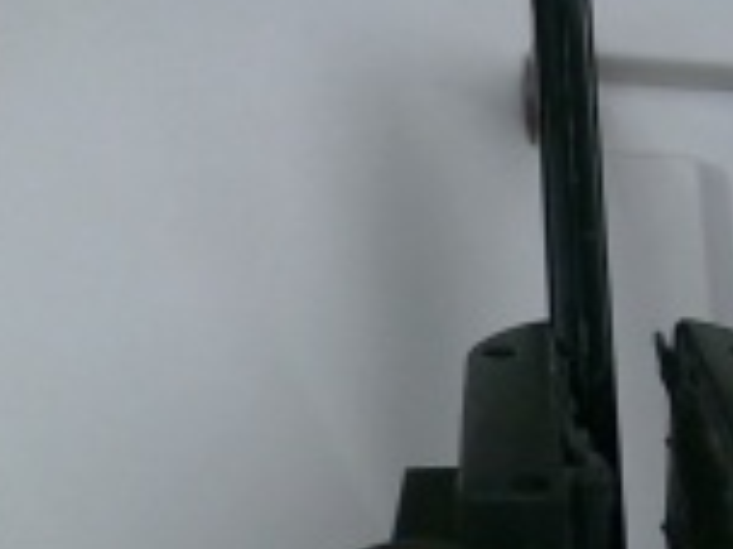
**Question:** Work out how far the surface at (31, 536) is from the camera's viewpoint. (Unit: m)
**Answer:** 0.163 meters

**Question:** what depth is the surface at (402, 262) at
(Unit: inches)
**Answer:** 6.9 inches

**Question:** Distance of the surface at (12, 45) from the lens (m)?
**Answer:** 0.177 meters

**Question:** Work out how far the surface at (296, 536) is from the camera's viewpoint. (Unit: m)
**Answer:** 0.165 meters

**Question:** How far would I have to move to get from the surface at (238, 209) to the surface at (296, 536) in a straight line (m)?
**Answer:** 0.053 meters

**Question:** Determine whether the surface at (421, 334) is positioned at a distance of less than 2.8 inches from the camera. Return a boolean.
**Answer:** False

